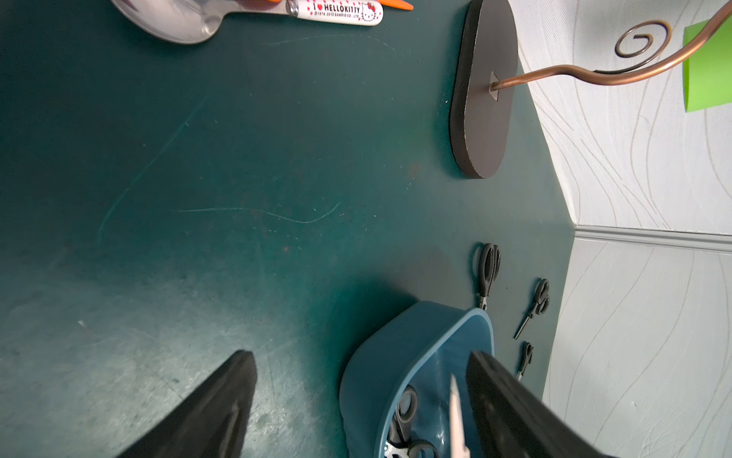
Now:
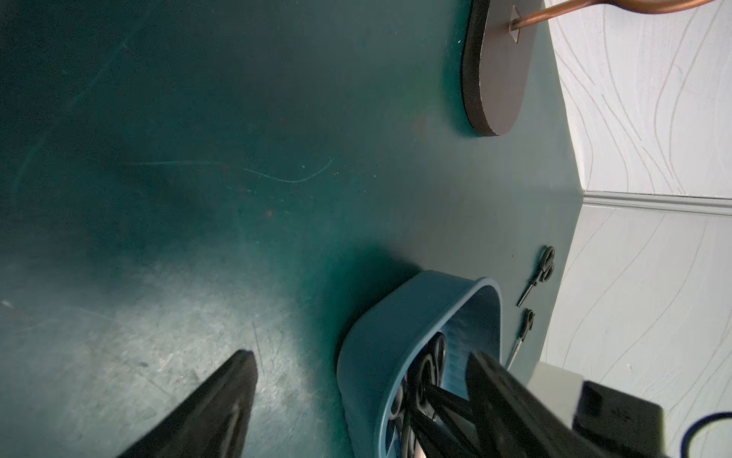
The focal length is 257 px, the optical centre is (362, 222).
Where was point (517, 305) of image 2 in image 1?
[514, 337]
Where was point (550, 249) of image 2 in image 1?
[544, 281]
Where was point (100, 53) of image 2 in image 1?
[169, 130]
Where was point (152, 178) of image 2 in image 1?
[197, 222]
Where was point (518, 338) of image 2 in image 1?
[518, 372]
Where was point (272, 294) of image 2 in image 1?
[284, 320]
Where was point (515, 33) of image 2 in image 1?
[494, 93]
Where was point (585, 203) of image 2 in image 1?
[577, 236]
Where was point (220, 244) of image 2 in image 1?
[245, 276]
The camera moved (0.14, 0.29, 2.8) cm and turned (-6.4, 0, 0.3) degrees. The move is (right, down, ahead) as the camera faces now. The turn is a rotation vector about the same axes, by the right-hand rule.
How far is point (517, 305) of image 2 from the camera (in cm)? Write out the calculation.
Match in image 1: (514, 337)
Lens distortion: small
Without the rotation = (514, 337) rotated by (6.4, 0, -0.3) degrees = (508, 303)
Disparity in x = 508 - 517 = -9 px, too small to triangulate
Depth ~ 46.5 cm
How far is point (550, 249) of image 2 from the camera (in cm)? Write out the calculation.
Match in image 1: (544, 281)
Lens distortion: small
Without the rotation = (544, 281) rotated by (6.4, 0, -0.3) degrees = (541, 250)
Disparity in x = 541 - 550 = -9 px, too small to triangulate
Depth ~ 53.0 cm
